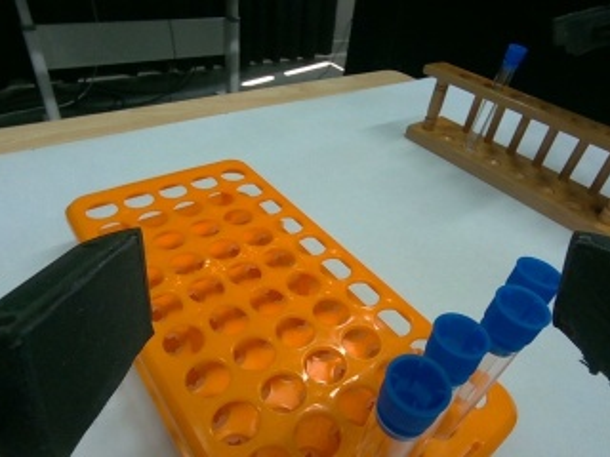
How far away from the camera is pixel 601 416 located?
231mm

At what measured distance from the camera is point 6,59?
1802mm

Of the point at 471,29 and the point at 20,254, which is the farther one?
the point at 471,29

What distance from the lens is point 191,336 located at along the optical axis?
19.2 cm

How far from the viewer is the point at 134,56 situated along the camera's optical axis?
5.402 feet

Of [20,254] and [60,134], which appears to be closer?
[20,254]

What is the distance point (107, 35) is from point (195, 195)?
1.592 m

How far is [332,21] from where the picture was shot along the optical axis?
262.2 centimetres

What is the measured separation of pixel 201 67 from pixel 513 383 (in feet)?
7.807

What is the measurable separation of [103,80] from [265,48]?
3.032 feet

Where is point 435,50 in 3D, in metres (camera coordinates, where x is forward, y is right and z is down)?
(1.317, 0.419, -0.571)

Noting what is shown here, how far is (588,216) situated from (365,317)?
288 millimetres

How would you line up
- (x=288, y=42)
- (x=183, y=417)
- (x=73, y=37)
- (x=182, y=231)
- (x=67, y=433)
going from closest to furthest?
(x=67, y=433) → (x=183, y=417) → (x=182, y=231) → (x=73, y=37) → (x=288, y=42)

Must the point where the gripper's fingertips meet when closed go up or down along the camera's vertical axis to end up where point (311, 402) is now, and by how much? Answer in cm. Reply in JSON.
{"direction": "down", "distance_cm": 6.3}

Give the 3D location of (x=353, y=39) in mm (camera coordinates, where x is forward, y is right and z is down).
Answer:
(1646, 194, -757)

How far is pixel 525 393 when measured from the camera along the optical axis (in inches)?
9.35

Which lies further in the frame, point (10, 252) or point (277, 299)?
point (10, 252)

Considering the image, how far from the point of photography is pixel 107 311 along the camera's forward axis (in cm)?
7.3

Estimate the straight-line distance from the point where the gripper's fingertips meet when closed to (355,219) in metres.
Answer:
0.241

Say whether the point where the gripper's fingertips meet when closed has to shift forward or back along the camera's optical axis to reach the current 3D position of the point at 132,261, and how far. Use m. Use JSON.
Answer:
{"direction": "back", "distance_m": 0.033}

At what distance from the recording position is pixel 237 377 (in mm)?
173

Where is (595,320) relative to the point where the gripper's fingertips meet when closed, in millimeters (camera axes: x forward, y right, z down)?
(-38, 42, 9)

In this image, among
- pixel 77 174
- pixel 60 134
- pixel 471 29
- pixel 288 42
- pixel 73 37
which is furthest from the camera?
pixel 288 42

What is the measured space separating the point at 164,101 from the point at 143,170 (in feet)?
5.719

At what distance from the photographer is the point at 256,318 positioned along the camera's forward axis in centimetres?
19.8

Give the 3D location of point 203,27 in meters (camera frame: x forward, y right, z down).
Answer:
(1.729, -0.425, -0.838)

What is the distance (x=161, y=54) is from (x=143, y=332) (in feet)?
6.099
